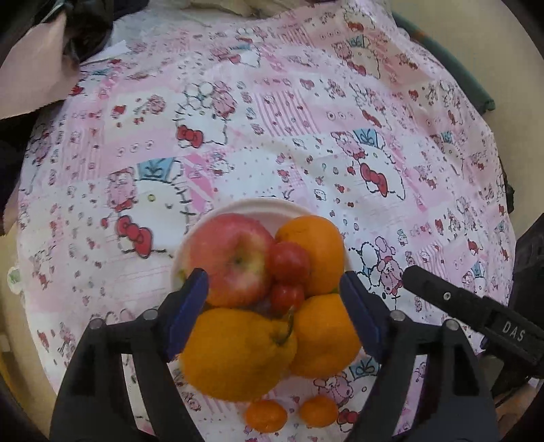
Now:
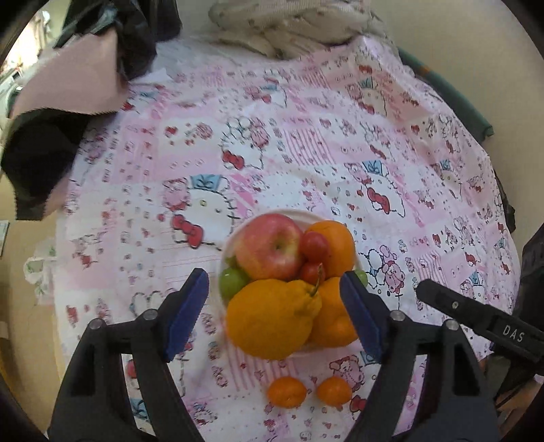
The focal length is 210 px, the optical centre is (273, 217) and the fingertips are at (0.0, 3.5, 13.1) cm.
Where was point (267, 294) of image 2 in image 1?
[223, 336]
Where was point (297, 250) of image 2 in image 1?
[264, 266]
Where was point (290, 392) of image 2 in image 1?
[267, 419]
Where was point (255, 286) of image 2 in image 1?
[211, 318]
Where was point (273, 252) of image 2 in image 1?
[233, 271]
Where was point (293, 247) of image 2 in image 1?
[259, 262]
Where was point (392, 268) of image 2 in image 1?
[389, 265]
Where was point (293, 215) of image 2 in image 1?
[264, 206]
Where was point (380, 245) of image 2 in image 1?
[376, 236]
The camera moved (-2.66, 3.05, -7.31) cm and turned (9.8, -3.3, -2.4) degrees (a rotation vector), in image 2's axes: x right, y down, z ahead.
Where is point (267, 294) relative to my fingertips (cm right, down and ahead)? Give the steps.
Same point in image 1: (223, 336)
Lens distortion: too large to triangulate
Depth ≈ 17.3 cm
Right of the camera ≈ -0.5 cm
Down from the camera ≈ 6.7 cm
Offset = (right, down, depth) - fingertips = (-0.5, 6.7, 17.3) - (0.0, 3.5, 13.1) = (-0.5, 3.2, 4.2) cm
Between the fingers? no
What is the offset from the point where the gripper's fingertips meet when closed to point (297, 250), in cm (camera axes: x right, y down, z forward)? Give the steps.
Same point in image 1: (264, 266)
Lens distortion: small
Without the rotation = (264, 266) rotated by (-9.8, 3.3, 2.4) degrees = (273, 306)
Parallax in y = 306 - 250 = 56 px
Pixels from centre = 306 - 217 = 89 px
Depth = (focal length * move down - pixels from centre * move ahead) / parallax = (210 * 3.05 - 89 * (-7.31)) / 56 = (640.5 - (-650.59)) / 56 = 1291.09 / 56 = 23.1 cm
Right of the camera = (x - centre x) * depth / focal length = (297 - 273) * 23.1 / 210 = 2.6 cm
Down from the camera = (y - centre y) * depth / focal length = (250 - 217) * 23.1 / 210 = 3.6 cm
Offset = (right, down, depth) - fingertips = (2.6, 3.6, 23.1) - (0.0, 3.5, 13.1) = (2.6, 0.1, 10.0) cm
Between the fingers? no
